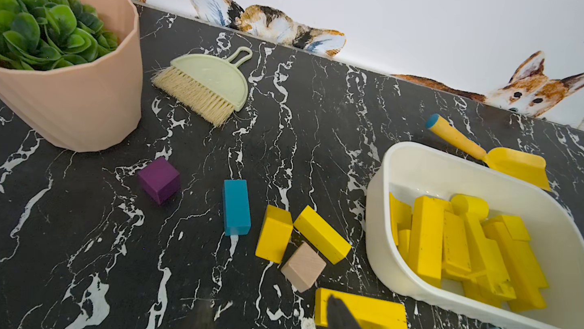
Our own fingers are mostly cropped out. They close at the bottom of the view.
[INFO] jaw tip to the yellow bar seen at x=323, y=237 distance (mm): 196
[INFO] the white plastic tub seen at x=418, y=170 lateral position vs fingertips (mm; use signs: + is right): 188
[INFO] gripper advance to level with the white plastic tub (mm): 241
